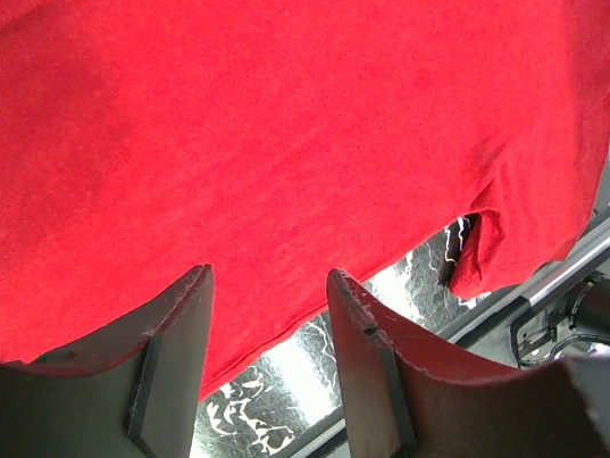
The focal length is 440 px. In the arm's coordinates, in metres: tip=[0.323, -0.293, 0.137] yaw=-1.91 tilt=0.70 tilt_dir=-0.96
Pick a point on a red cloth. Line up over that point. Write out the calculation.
Red cloth: at (272, 113)
Going straight down, the gripper lands at: (178, 193)
Error right in the picture ≈ 0.058 m
Error up in the picture ≈ 0.044 m
Picture right, in the arm's axes = (cos(yaw), sin(yaw)) = (cos(-1.91), sin(-1.91)) = (-0.333, -0.943)
Picture up, in the arm's axes = (-sin(yaw), cos(yaw)) = (0.943, -0.333)
Move = error right × picture right + error up × picture up = 0.058 × (-0.333, -0.943) + 0.044 × (0.943, -0.333) = (0.022, -0.069) m
Target = tip + move = (0.323, -0.293) + (0.022, -0.069) = (0.345, -0.362) m
Length of the move = √(0.022² + (-0.069)²) = 0.072 m
Lined up to begin with (within 0.02 m)? 0.072 ≥ 0.02, so no
